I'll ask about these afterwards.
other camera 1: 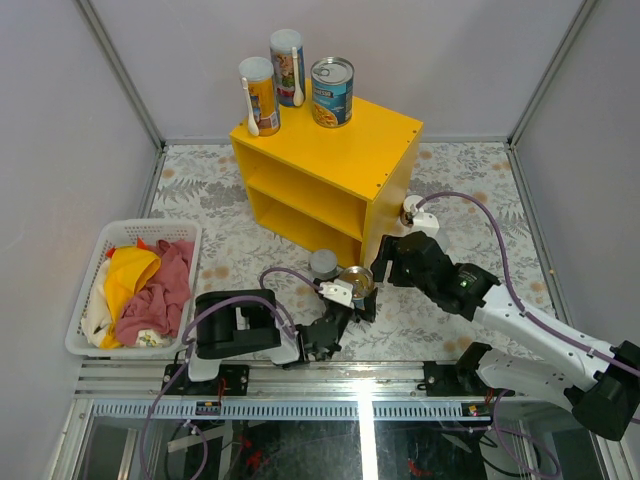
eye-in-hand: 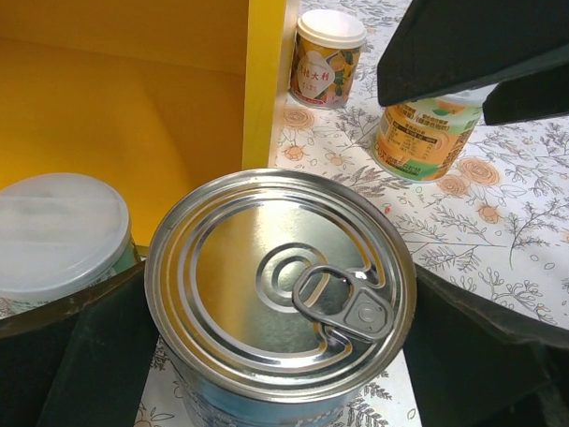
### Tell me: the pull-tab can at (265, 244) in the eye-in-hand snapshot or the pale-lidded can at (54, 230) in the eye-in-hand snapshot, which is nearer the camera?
pull-tab can

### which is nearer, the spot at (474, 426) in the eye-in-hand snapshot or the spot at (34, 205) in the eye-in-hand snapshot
spot at (474, 426) in the eye-in-hand snapshot

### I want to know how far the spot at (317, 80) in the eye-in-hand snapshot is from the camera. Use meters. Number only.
0.355

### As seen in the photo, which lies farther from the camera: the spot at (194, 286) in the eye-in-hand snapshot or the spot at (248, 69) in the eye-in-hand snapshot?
spot at (248, 69) in the eye-in-hand snapshot

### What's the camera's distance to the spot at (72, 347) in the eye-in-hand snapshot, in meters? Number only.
0.082

